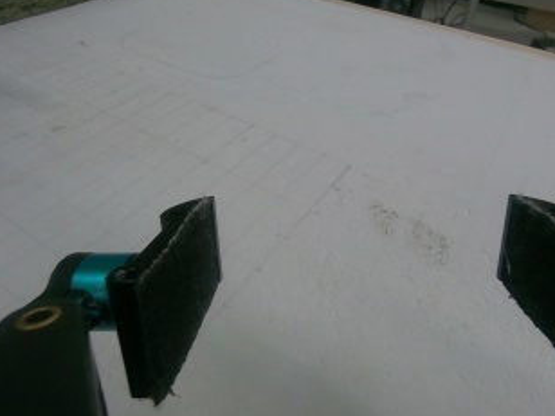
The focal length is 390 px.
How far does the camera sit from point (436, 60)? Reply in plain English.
The camera is separated from point (436, 60) by 0.352 m.

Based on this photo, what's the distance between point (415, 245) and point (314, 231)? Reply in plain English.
Straight-line distance, point (415, 245) to point (314, 231): 0.053 m.

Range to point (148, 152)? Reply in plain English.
In this image, the depth of point (148, 152) is roughly 0.260 m.

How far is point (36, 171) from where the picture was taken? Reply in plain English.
The distance from the camera to point (36, 171) is 0.249 m.

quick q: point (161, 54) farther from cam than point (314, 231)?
yes

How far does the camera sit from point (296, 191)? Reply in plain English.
In this image, the depth of point (296, 191) is roughly 0.230 m.

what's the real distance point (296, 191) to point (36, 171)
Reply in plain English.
Straight-line distance, point (296, 191) to point (36, 171): 0.156 m.

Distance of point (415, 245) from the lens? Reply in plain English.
Point (415, 245) appears at a camera distance of 0.198 m.

